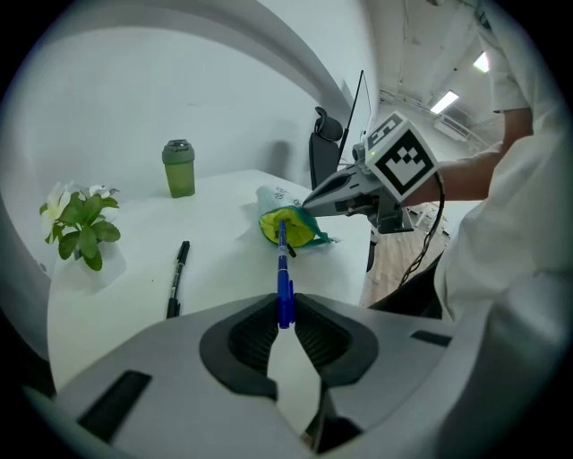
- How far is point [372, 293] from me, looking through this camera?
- 1.037m
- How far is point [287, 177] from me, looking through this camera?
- 1.144m
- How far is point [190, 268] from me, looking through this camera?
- 0.169m
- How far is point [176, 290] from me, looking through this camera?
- 0.134m
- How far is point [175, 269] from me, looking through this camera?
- 0.160m
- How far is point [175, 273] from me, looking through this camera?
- 0.147m
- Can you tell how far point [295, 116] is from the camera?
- 0.825m
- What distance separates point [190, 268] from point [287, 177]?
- 1.107m
